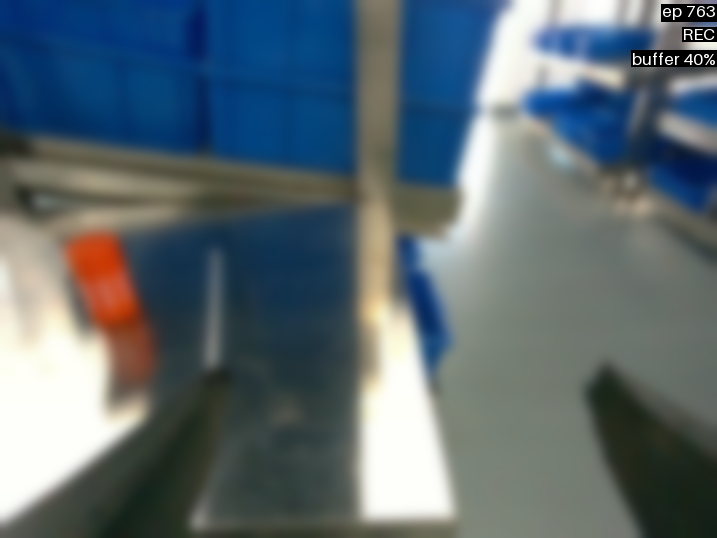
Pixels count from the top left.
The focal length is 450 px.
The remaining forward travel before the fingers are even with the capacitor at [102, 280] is 30 cm.
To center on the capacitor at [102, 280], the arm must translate left.
